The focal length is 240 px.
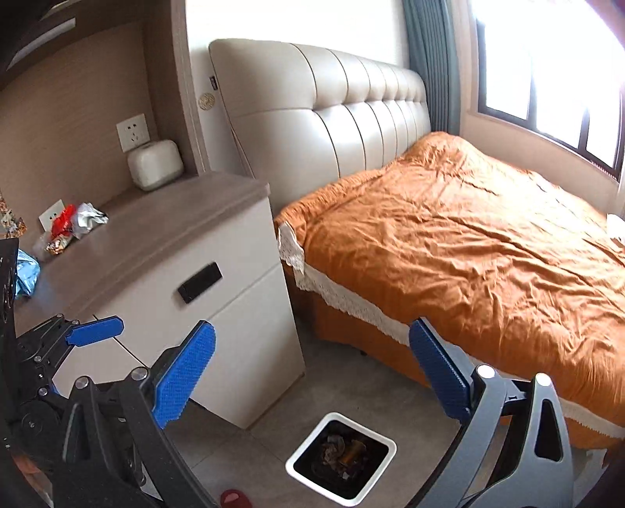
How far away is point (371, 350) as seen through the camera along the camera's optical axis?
0.771 metres

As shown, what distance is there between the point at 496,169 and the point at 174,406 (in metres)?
1.779

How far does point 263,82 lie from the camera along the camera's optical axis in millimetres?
524

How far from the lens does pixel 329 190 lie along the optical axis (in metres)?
0.756

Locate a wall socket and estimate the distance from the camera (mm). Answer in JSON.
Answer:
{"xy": [133, 132], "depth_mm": 434}

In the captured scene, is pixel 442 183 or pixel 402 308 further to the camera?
pixel 442 183

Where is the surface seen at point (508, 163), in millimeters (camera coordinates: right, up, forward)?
(1612, 766, 1354)

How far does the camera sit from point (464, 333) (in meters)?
0.455

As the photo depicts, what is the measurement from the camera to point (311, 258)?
68.4 centimetres

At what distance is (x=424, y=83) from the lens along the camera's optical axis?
1.439 metres

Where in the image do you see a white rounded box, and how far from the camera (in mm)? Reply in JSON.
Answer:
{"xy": [155, 164], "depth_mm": 403}

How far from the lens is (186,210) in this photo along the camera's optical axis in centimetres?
32.5

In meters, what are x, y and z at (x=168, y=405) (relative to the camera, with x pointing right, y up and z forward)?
(-0.051, -0.052, 0.061)

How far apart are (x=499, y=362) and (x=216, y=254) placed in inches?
25.39

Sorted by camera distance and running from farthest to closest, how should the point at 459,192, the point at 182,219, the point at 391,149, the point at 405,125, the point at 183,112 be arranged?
the point at 405,125 > the point at 391,149 > the point at 459,192 > the point at 183,112 > the point at 182,219

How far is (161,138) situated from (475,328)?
0.920 metres

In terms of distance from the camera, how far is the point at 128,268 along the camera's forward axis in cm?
22.7

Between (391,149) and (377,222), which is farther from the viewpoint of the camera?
(391,149)

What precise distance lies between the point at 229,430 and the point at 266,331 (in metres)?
0.553
